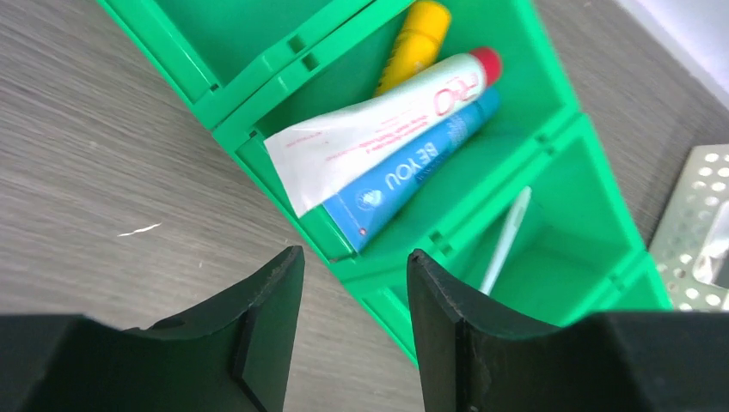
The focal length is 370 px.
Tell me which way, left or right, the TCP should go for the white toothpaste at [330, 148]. left
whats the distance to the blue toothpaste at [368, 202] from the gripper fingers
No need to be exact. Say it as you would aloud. three inches
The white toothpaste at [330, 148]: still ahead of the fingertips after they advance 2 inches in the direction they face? yes
